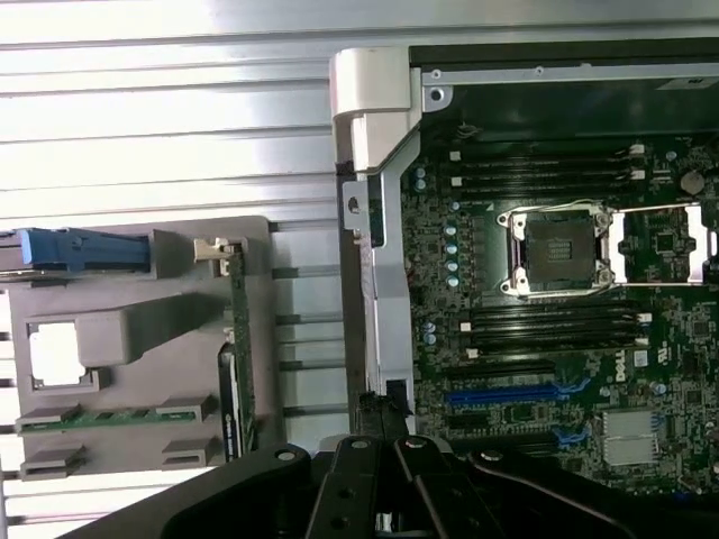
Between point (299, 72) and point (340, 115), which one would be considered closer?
point (340, 115)

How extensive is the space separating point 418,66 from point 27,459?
0.412m

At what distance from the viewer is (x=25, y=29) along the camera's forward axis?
14.47 inches

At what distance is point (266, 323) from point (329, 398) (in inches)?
3.31

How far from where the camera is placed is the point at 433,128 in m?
0.315

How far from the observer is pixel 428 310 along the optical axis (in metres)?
0.363

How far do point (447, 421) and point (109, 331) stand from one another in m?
0.263

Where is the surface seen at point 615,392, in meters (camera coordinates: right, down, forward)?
(0.217, 0.100, 0.370)

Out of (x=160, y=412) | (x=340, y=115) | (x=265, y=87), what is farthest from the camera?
(x=265, y=87)

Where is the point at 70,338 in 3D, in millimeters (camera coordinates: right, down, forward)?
(-233, 52, 353)

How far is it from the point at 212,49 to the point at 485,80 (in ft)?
0.862

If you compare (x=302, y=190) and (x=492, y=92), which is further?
(x=302, y=190)

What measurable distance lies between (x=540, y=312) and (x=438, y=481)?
306mm

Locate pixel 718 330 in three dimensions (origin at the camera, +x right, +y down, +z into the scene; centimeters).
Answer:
(30.7, 4.8, 37.3)

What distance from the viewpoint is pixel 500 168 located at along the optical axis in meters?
0.358

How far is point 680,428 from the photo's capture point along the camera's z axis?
37.3 centimetres

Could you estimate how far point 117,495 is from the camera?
38.1 cm

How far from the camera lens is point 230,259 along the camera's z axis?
29.5 centimetres

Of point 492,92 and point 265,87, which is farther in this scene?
point 265,87

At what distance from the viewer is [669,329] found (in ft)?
1.215

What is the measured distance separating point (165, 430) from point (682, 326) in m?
0.445

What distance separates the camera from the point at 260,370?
0.373m

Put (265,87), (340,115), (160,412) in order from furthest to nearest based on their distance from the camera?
(265,87) > (160,412) > (340,115)
